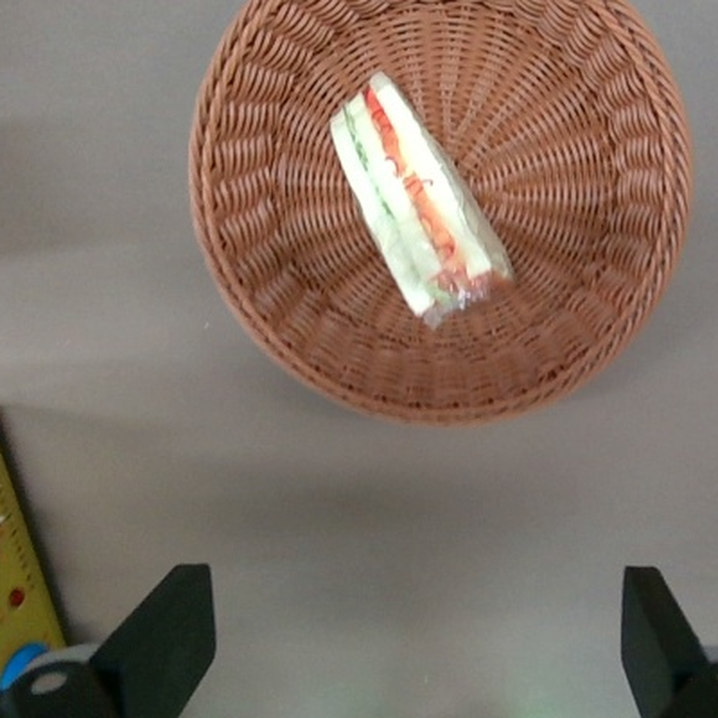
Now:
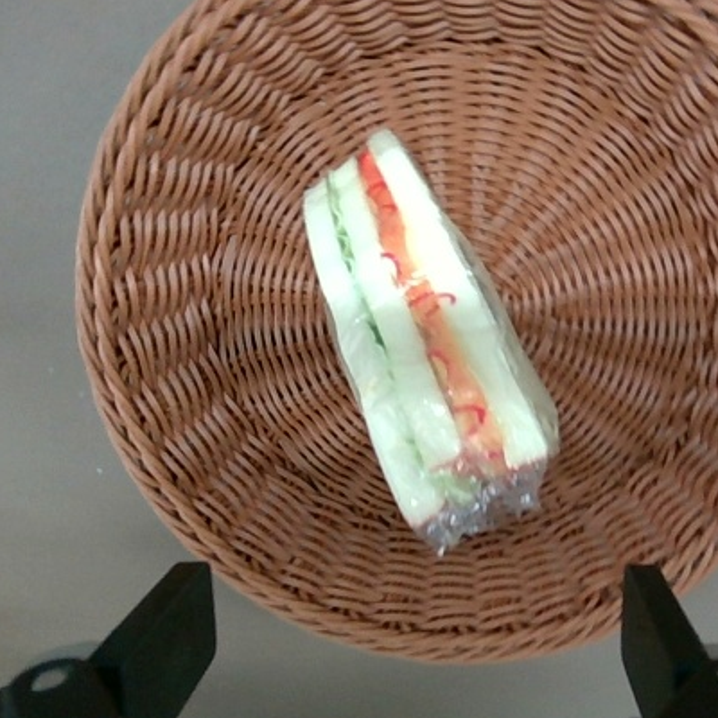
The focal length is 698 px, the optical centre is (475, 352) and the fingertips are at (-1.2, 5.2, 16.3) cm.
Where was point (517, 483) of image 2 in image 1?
[477, 287]
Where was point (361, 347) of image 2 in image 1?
[378, 217]
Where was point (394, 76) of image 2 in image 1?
[382, 31]
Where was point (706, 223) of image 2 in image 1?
[606, 117]
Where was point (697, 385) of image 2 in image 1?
[609, 232]
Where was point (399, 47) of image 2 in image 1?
[384, 10]
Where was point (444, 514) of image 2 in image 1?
[436, 308]
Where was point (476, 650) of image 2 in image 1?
[470, 417]
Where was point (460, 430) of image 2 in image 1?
[440, 259]
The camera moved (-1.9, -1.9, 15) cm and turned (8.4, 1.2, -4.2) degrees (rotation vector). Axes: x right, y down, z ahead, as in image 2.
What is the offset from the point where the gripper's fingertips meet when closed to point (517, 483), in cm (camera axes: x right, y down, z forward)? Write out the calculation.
In image 1: (477, 287)
Lens distortion: small
Corrected for the turn = (477, 287) rotated by (-8.4, -1.2, 4.2) degrees = (463, 389)
Parallax in y = 389 − 483 = -94 px
Pixels from centre = 389 − 352 = 37 px
Depth = (focal length × move down − pixels from centre × move ahead) ÷ parallax = (698 × (-1.9) − 37 × 15) ÷ (-94) = (-1326.2 − 555) ÷ (-94) = -1881.2 ÷ (-94) = 20.0 cm
Right of the camera = (x − centre x) × depth ÷ focal length = (517 − 475) × 20.0 ÷ 698 = 1.2 cm
Down from the camera = (y − centre y) × depth ÷ focal length = (483 − 352) × 20.0 ÷ 698 = 3.8 cm
Offset = (right, down, depth) − fingertips = (1.2, 3.8, 20.0) − (-1.2, 5.2, 16.3) = (2.4, -1.4, 3.7) cm
Between the fingers? no
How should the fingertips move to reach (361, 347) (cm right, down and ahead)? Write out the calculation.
In image 1: (378, 217)
Lens distortion: small
Corrected for the turn = (378, 217) rotated by (-8.4, -1.2, 4.2) degrees = (371, 314)
Parallax in y = 314 − 347 = -33 px
Pixels from centre = 314 − 352 = -38 px
Depth = (focal length × move down − pixels from centre × move ahead) ÷ parallax = (698 × (-1.9) − (-38) × 15) ÷ (-33) = (-1326.2 − (-570)) ÷ (-33) = -756.2 ÷ (-33) = 22.9 cm
Right of the camera = (x − centre x) × depth ÷ focal length = (361 − 475) × 22.9 ÷ 698 = -3.7 cm
Down from the camera = (y − centre y) × depth ÷ focal length = (347 − 352) × 22.9 ÷ 698 = -0.2 cm
Offset = (right, down, depth) − fingertips = (-3.7, -0.2, 22.9) − (-1.2, 5.2, 16.3) = (-2.5, -5.4, 6.6) cm
Between the fingers? no
